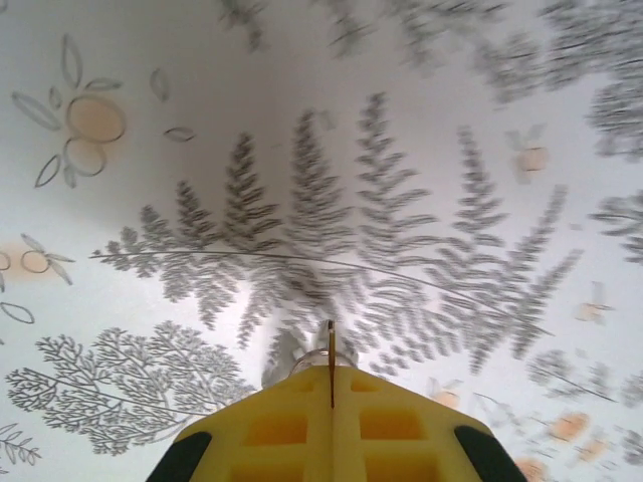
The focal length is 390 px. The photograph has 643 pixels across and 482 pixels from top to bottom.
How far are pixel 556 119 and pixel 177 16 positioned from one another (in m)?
0.111

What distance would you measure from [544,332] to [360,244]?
90mm

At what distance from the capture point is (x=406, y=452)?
0.190 ft

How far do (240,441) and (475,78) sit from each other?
10.7 centimetres

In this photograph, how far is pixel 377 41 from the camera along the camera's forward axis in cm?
10.1

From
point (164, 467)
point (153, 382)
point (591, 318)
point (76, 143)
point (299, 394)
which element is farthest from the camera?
point (591, 318)

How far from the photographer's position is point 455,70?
108 mm

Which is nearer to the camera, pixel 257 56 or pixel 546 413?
pixel 257 56

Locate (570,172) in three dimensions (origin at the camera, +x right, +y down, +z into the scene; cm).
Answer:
(8.1, -2.3, 12.8)

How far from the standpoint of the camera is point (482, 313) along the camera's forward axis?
0.144 m

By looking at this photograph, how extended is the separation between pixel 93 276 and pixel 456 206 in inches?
4.37

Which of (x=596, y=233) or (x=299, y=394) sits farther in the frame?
(x=596, y=233)

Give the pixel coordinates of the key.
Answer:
(331,344)

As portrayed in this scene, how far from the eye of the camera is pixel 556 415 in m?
0.177

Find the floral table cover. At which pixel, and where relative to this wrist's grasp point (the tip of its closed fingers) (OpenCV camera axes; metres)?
(301, 151), offset (-0.008, -0.059, 0.015)

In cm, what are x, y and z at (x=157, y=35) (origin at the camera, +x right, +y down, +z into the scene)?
(-4.0, -4.9, 9.2)

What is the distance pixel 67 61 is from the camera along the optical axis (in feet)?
0.296

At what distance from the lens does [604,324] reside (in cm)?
16.0

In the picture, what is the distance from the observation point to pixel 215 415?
6.9cm
